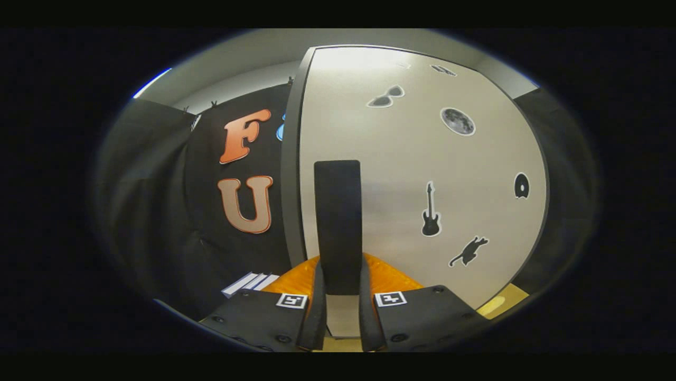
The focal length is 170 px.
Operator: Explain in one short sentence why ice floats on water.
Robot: Ice floats because it is less dense than liquid water.
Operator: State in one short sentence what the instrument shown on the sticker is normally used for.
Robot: A guitar is normally used for playing music.
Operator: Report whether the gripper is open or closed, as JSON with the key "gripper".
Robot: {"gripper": "open"}
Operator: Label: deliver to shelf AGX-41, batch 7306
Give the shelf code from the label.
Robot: Shelf AGX-41
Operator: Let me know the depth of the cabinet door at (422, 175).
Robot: 165 millimeters
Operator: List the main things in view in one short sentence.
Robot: There is a pale door with picture stickers, a tall dark handle, large orange letters on a black backdrop, and a gripper with orange fingers.
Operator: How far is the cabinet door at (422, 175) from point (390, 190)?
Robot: 41 millimeters
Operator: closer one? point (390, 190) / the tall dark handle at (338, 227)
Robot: The tall dark handle at (338, 227)
